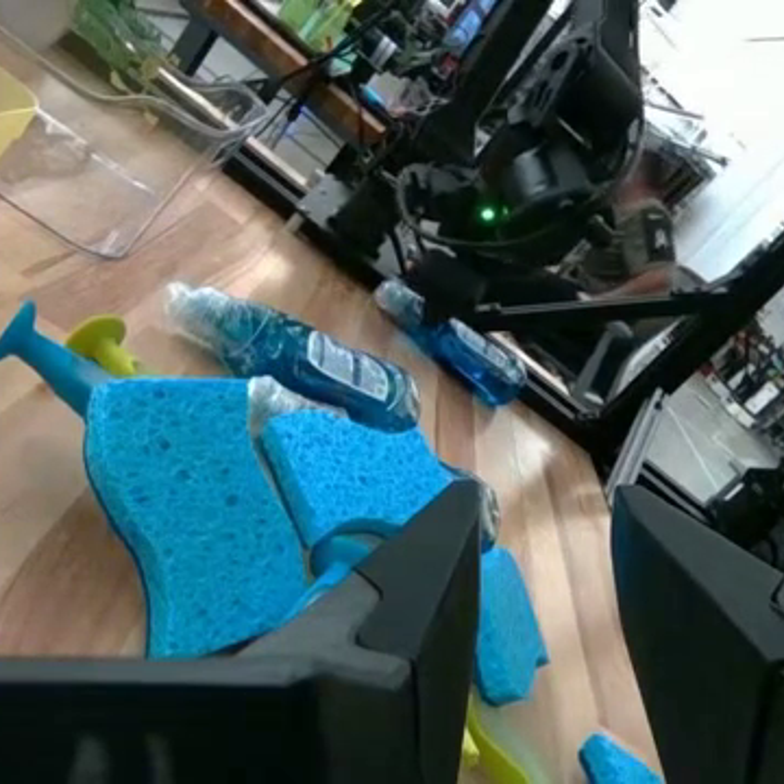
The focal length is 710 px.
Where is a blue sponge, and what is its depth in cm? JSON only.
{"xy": [201, 523], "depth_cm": 26.1}
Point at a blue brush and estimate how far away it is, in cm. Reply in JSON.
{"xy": [604, 750], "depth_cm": 37.8}
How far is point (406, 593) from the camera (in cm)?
7.0
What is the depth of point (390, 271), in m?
0.820
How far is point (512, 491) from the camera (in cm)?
63.9
